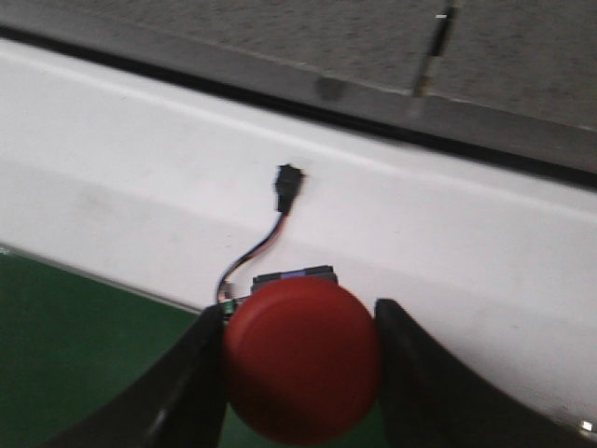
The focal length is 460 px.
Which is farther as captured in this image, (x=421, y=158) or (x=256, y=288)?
(x=421, y=158)

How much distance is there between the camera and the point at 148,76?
17.25 inches

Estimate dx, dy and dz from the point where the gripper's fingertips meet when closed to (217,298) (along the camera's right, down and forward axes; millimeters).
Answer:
(-64, 34, 243)

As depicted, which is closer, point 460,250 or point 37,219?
point 460,250

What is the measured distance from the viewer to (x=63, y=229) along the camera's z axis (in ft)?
1.312

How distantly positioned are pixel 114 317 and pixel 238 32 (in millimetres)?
211

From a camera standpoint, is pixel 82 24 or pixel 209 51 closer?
pixel 209 51

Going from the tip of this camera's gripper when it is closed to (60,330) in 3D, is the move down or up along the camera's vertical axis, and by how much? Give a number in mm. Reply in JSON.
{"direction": "down", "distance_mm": 45}

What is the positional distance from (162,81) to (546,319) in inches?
14.84

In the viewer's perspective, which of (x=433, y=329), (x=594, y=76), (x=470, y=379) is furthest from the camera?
(x=433, y=329)

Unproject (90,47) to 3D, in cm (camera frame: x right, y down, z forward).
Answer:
(-19.5, -15.8, 44.2)

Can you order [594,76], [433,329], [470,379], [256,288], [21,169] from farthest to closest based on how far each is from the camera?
[21,169] > [433,329] > [594,76] > [256,288] > [470,379]

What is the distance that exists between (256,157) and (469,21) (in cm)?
19.3

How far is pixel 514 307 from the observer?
333 mm

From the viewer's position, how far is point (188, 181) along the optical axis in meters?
0.400

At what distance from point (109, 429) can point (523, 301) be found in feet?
1.087

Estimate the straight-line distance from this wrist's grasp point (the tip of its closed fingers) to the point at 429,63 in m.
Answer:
0.234

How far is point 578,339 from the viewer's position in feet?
1.052

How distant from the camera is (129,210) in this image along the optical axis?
398 mm

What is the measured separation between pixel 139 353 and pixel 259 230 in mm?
133

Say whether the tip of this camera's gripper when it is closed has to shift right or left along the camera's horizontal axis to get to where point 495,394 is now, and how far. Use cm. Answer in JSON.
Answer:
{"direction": "right", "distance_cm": 2.8}

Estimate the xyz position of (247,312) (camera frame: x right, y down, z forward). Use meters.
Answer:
(-0.010, 0.022, 0.100)

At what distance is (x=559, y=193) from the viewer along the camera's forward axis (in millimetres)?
353

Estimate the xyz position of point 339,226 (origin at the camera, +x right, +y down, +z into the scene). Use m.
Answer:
(0.035, 0.011, 0.371)

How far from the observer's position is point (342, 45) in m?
0.308

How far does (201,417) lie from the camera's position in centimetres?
8.3

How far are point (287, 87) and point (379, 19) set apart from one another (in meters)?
0.081
